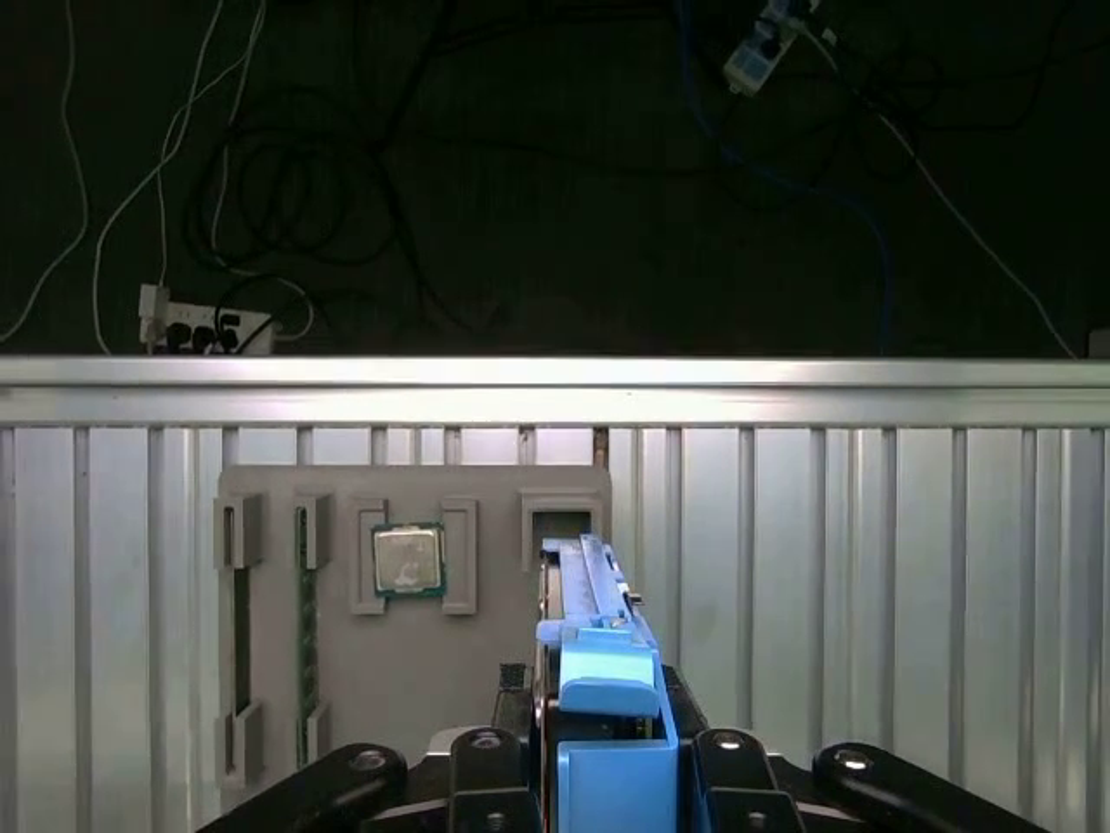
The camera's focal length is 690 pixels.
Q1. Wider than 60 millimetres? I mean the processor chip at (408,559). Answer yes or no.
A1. no

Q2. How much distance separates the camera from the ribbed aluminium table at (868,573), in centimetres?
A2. 37.6 centimetres from the camera.

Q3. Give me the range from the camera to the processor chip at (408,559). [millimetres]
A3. 349 millimetres, roughly.

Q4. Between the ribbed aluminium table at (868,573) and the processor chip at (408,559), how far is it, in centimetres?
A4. Approximately 24.9 centimetres.

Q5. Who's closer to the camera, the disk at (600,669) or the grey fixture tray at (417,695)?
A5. The disk, it seems.

